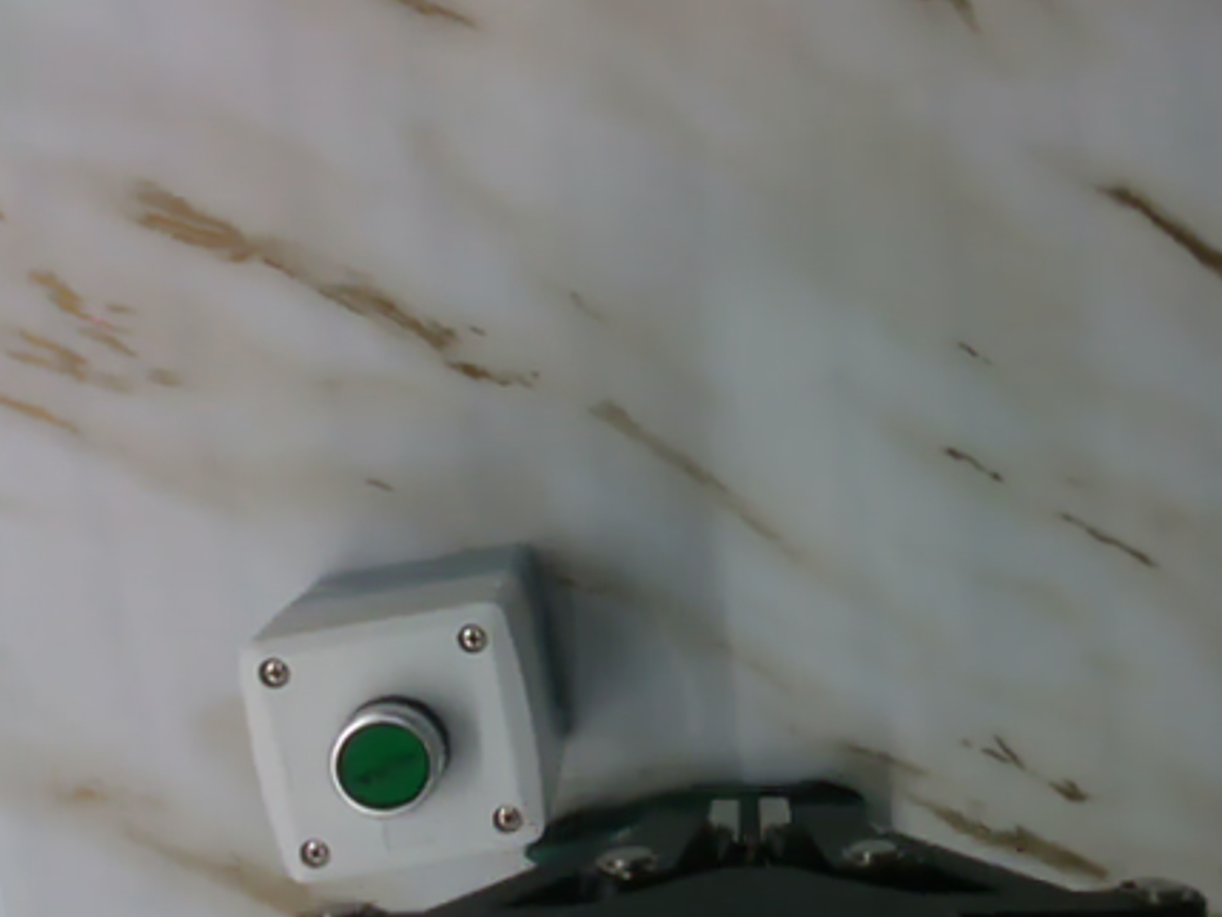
Q: I need the width of the button.
A: Probably around 2.9 centimetres.
